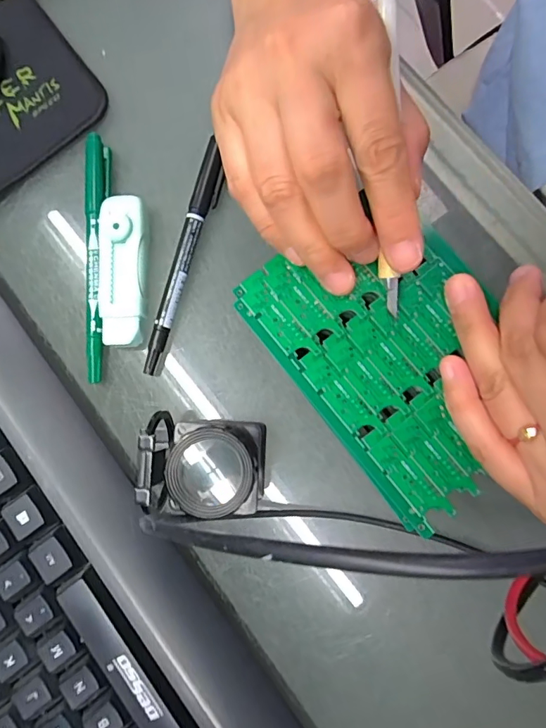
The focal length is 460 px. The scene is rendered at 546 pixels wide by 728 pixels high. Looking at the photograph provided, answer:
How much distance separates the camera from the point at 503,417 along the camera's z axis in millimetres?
175

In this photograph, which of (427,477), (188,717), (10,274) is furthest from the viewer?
(10,274)

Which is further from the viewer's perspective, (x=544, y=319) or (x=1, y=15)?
(x=1, y=15)

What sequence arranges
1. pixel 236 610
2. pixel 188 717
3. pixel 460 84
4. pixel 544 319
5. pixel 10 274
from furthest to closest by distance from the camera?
pixel 460 84, pixel 10 274, pixel 236 610, pixel 188 717, pixel 544 319

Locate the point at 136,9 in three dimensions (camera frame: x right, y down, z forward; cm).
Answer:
(-8.4, -22.0, 28.3)

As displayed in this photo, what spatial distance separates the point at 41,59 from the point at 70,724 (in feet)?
1.185

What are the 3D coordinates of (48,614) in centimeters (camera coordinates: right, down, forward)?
(-10.5, 11.7, 21.4)

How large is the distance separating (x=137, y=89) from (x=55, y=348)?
164 millimetres

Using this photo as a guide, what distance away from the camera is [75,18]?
28.3 cm

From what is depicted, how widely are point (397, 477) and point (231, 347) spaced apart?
0.365 feet

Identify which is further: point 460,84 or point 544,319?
point 460,84

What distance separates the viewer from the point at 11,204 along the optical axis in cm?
27.3

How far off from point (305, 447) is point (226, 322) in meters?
0.081

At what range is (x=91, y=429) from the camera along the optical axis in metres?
0.250

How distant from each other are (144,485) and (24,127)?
0.232 meters

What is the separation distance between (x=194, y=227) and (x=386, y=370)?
0.132m

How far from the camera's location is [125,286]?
246mm

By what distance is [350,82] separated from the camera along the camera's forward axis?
0.162m

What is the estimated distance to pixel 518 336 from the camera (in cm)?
17.1

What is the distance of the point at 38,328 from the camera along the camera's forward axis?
265 mm

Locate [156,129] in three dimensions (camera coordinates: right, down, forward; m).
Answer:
(-0.070, -0.142, 0.276)

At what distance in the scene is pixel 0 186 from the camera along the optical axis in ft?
0.901

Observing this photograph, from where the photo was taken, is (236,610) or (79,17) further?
(79,17)
